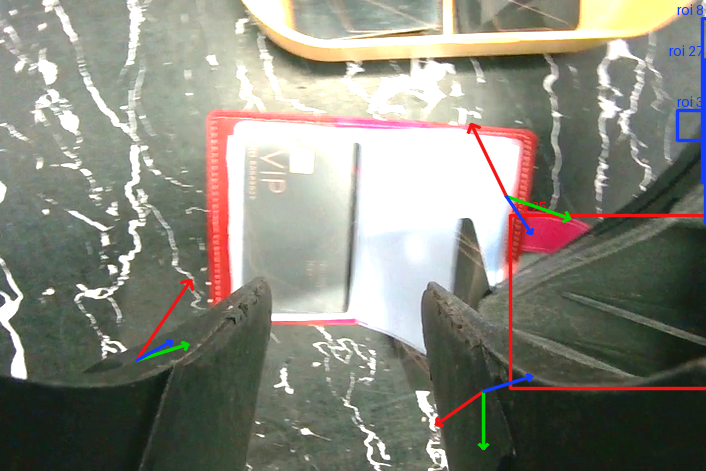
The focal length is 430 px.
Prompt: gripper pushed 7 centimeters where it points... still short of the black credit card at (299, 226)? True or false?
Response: false

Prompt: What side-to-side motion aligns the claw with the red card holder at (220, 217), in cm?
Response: For the red card holder at (220, 217): 6.0 centimeters to the left.

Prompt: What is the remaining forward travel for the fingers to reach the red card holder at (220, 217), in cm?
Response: Roughly 5.5 centimeters.

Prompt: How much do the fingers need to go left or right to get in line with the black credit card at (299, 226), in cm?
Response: Something like 2.2 centimeters to the left.

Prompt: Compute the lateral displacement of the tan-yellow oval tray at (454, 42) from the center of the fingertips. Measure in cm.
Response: Roughly 4.4 centimeters to the right.

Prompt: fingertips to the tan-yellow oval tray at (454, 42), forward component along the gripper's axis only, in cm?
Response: That'd be 8.7 centimeters.

